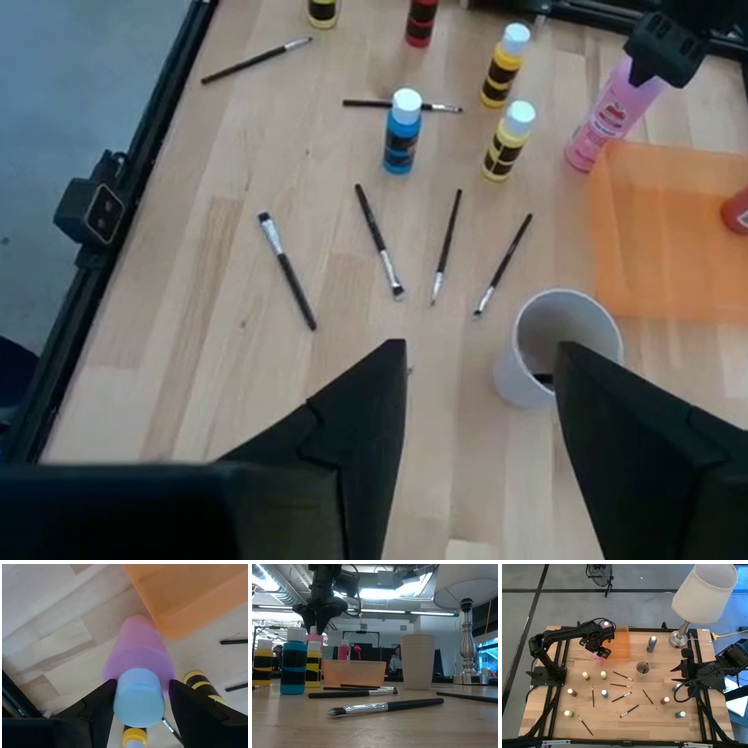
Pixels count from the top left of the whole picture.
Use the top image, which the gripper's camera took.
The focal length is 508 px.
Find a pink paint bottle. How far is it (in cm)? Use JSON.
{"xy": [609, 113], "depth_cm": 52.2}
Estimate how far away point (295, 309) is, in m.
0.480
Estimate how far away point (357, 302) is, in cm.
49.2
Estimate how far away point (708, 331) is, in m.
0.548
